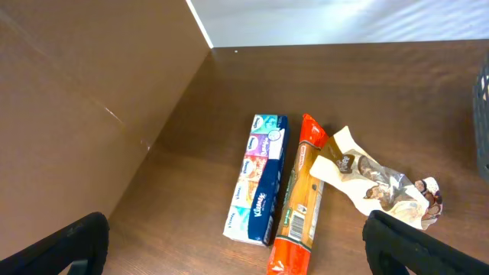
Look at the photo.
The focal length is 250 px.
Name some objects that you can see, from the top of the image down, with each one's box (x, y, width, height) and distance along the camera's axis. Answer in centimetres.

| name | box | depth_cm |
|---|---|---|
| orange snack package | [267, 114, 62, 161] | 37.8 |
| blue Kleenex tissue pack | [223, 115, 66, 130] | 43.5 |
| crumpled plastic wrapper | [309, 127, 133, 103] | 45.1 |

